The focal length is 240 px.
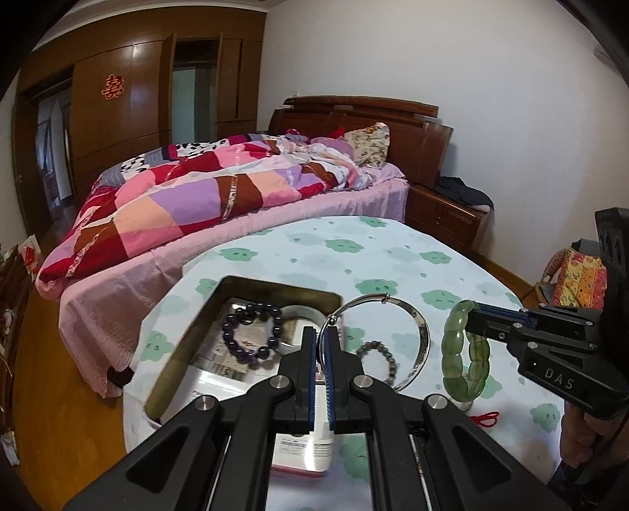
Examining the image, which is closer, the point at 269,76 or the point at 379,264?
the point at 379,264

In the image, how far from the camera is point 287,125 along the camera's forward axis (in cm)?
224.6

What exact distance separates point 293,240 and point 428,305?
0.851ft

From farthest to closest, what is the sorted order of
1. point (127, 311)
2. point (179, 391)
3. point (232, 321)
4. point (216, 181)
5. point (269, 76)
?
point (269, 76) > point (216, 181) > point (127, 311) > point (232, 321) > point (179, 391)

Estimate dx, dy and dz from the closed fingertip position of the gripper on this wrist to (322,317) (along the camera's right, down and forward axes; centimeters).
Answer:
(0.6, 2.0, 15.0)

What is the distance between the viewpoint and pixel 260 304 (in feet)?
0.929

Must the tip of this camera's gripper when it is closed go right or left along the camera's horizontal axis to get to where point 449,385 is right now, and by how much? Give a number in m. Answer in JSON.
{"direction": "right", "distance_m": 0.092}

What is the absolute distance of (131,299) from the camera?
22.88 inches

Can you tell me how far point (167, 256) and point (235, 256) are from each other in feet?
1.406

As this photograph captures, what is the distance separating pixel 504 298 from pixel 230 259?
1.575 feet

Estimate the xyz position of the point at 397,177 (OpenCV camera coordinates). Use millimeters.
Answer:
(560, -652, 1527)

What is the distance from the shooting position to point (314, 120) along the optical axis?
1.990 m

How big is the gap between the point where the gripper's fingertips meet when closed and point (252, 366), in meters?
0.134

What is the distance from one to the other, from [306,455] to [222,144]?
2177 millimetres

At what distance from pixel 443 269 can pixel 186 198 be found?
78.9 cm

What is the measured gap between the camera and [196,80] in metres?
2.473

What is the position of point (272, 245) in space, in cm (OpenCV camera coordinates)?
(-7.9, -4.4, 42.1)

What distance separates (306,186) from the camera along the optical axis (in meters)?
1.073

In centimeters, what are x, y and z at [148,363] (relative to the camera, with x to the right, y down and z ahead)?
(-18.7, 10.2, 20.6)

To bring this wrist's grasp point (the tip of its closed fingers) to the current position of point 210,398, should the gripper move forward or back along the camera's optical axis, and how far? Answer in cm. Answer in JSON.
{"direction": "back", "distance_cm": 6.5}

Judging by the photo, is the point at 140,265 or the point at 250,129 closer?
the point at 140,265

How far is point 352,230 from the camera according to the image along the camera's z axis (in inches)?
19.08

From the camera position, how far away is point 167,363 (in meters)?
0.166

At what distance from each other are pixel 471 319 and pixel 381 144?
5.424 feet

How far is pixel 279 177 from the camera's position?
1012mm

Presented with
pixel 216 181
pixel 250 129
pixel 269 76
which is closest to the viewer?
pixel 216 181

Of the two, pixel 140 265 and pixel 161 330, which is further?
pixel 140 265
